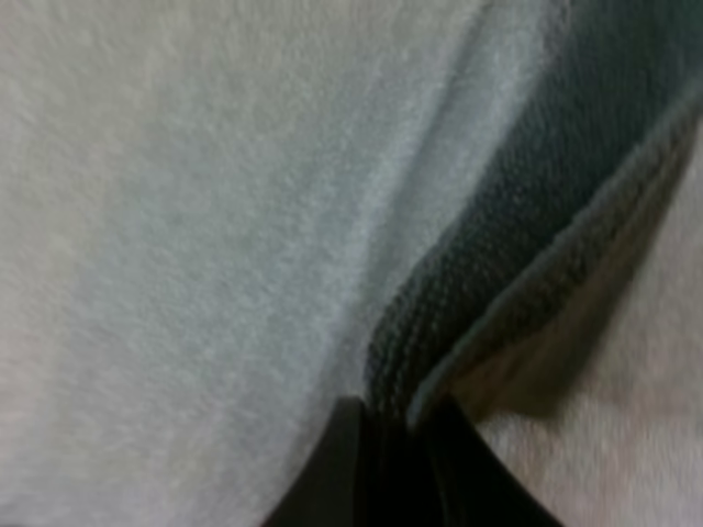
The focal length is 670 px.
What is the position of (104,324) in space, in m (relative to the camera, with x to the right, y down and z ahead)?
(-0.149, 0.028, 0.386)

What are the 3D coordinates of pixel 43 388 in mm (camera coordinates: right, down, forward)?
(-187, 66, 392)

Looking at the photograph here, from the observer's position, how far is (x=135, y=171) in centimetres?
38.9

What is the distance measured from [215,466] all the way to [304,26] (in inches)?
9.60

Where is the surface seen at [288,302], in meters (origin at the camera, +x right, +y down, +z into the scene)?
(-0.042, 0.014, 0.359)

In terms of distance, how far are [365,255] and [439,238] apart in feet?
0.155

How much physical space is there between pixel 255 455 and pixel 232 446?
1.4 centimetres

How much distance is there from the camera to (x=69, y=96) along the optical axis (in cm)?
40.4

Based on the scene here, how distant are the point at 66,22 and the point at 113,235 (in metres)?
0.137

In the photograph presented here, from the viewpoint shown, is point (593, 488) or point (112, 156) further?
point (112, 156)

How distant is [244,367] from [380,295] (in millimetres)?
85

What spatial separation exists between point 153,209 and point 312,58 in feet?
0.406

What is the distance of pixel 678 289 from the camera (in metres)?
0.268

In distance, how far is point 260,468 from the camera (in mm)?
355

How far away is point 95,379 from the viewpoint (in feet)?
1.261

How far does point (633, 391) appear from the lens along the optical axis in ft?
0.877

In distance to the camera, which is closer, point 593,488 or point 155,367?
point 593,488

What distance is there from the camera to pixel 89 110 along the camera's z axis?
0.400m

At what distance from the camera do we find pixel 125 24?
0.398m

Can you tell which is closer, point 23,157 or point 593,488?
point 593,488

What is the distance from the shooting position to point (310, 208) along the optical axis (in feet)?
1.182
